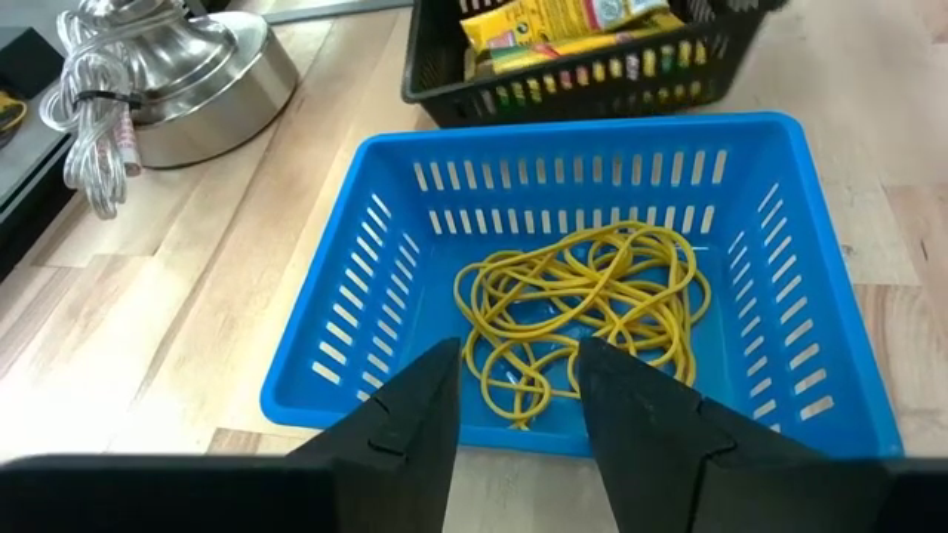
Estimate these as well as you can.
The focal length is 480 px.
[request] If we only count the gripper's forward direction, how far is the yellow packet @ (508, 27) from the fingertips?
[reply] around 16.5 centimetres
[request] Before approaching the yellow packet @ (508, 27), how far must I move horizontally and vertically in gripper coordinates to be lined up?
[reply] 0.4 centimetres right, 8.8 centimetres up
